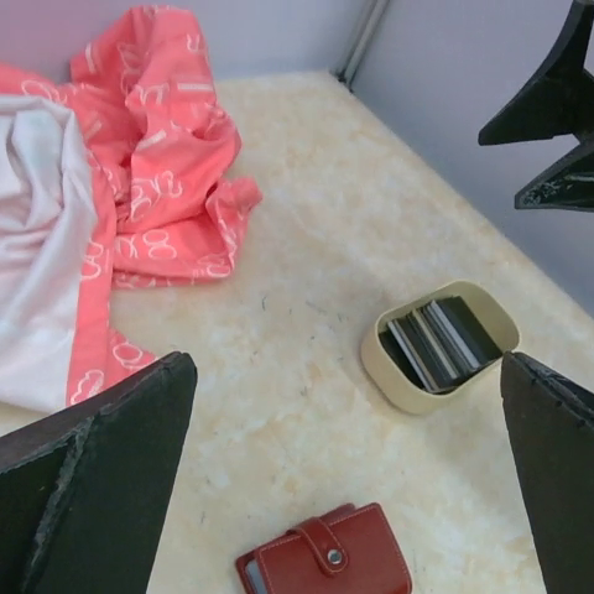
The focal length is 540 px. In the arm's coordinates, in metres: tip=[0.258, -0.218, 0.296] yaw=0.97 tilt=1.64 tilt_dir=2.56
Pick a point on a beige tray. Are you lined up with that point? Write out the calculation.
Beige tray: pixel (407, 396)
Where the gripper would land if it went straight down: below the picture
Gap right in the picture: about 0.156 m
Gap up in the picture: about 0.186 m
Picture right, in the arm's axes = (cos(yaw), sin(yaw)) = (cos(0.97), sin(0.97)) = (0.565, 0.825)
Picture up, in the arm's axes = (-sin(yaw), cos(yaw)) = (-0.825, 0.565)
Move = gap right * picture right + gap up * picture up = 0.156 * (0.565, 0.825) + 0.186 * (-0.825, 0.565) = (-0.065, 0.234) m
New position = tip + move = (0.258, -0.218) + (-0.065, 0.234) = (0.193, 0.016) m
Distance to move = sqrt((-0.065)^2 + 0.234^2) = 0.243 m
Lined up (within 0.02 m)? 0.243 >= 0.02, so no
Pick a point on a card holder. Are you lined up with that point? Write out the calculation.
Card holder: pixel (334, 556)
Where the gripper would land if it went straight down: below the picture
Gap right in the picture: about 0.088 m
Gap up in the picture: about 0.038 m
Picture right, in the arm's axes = (cos(yaw), sin(yaw)) = (cos(0.97), sin(0.97)) = (0.565, 0.825)
Picture up, in the arm's axes = (-sin(yaw), cos(yaw)) = (-0.825, 0.565)
Move = gap right * picture right + gap up * picture up = 0.088 * (0.565, 0.825) + 0.038 * (-0.825, 0.565) = (0.018, 0.094) m
New position = tip + move = (0.258, -0.218) + (0.018, 0.094) = (0.276, -0.124) m
Distance to move = sqrt(0.018^2 + 0.094^2) = 0.096 m
Lined up (within 0.02 m)? 0.096 >= 0.02, so no
